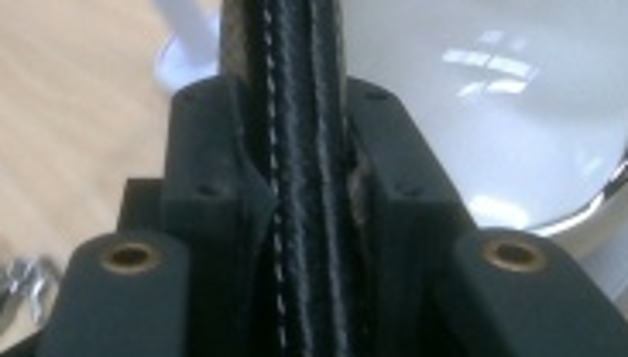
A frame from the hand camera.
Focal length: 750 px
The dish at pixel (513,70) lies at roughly 23 centimeters from the camera.
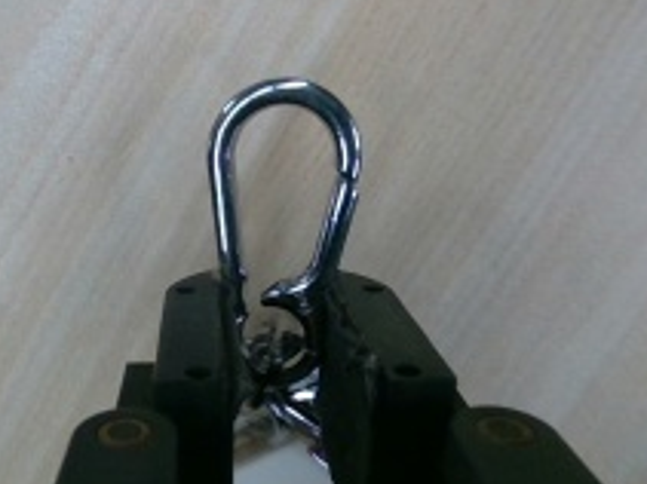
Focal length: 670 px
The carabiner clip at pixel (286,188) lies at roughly 12 centimeters from the camera.
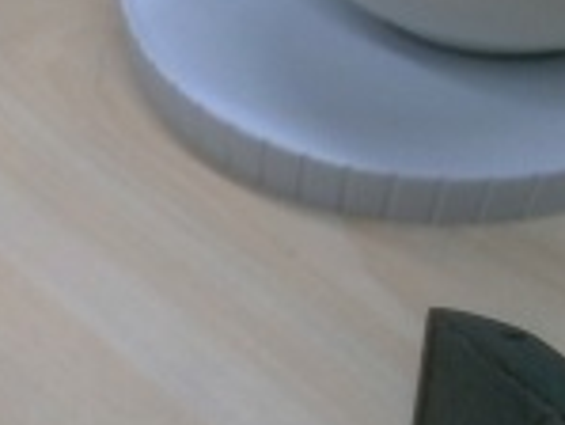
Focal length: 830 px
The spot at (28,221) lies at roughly 20 centimeters from the camera.
